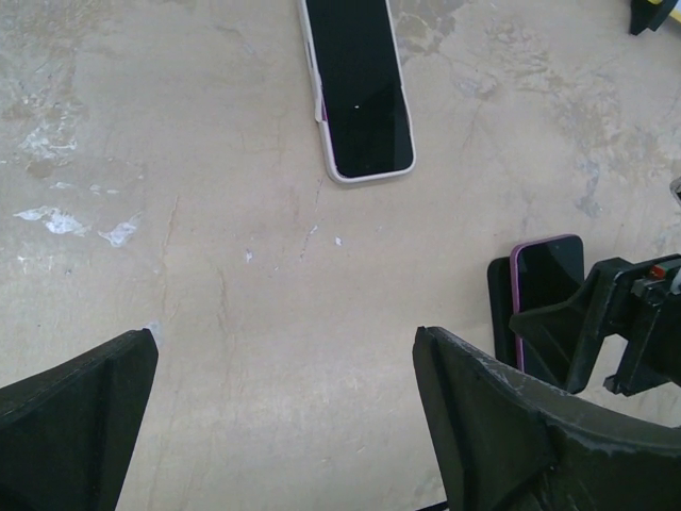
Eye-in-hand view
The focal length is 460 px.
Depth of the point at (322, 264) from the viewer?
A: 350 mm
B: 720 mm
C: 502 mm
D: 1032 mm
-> A
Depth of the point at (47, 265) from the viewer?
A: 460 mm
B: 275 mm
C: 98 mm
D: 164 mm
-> B
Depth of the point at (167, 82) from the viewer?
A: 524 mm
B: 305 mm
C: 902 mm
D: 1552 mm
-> B
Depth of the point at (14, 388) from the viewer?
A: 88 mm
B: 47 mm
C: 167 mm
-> A
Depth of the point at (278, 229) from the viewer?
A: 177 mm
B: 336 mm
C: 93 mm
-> B
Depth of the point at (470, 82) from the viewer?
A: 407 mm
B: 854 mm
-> A
